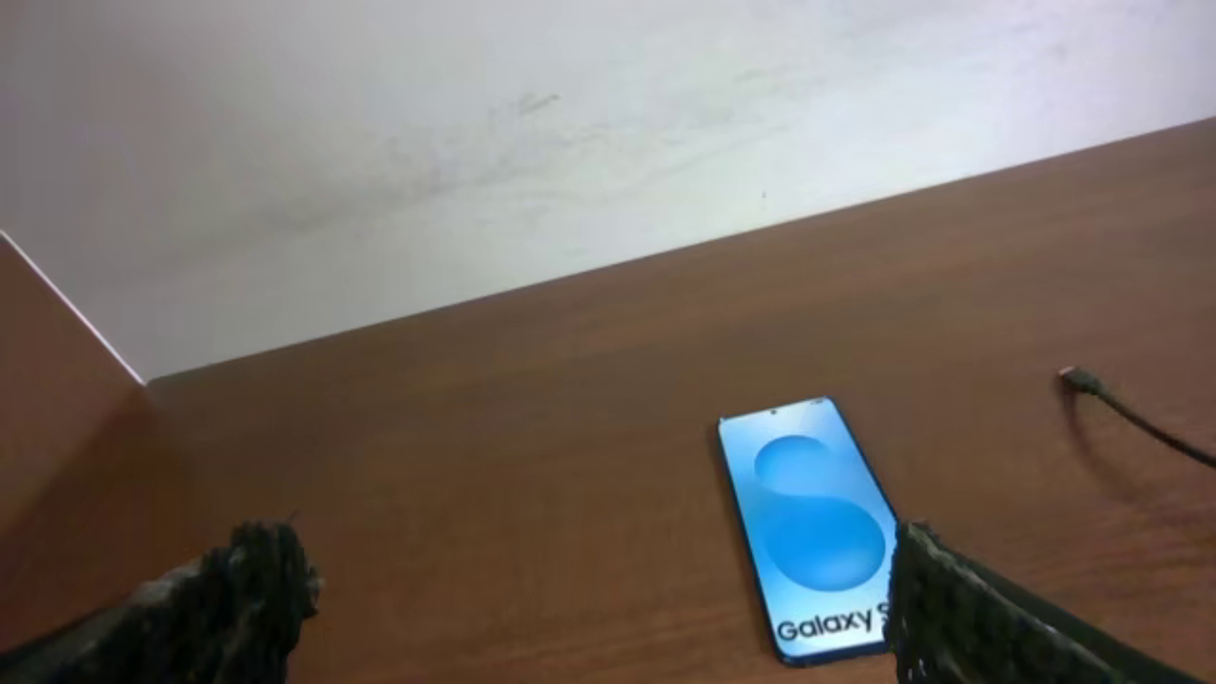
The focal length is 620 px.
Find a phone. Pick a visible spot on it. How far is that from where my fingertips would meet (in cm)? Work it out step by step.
Where the fingertips would meet: pixel (603, 562), depth: about 9.5 cm
Phone: pixel (817, 513), depth: about 32.1 cm
Ahead = object depth - fingertip depth = 32.1 - 9.5 = 22.6 cm
Right of the fingertips: about 11.0 cm
Down from the fingertips: about 5.5 cm
Distance = sqrt(ahead^2 + right^2 + down^2) = sqrt(22.6^2 + 11.0^2 + 5.5^2) = 25.7 cm
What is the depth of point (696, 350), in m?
0.476
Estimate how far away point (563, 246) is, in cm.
61.9
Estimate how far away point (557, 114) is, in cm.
54.7
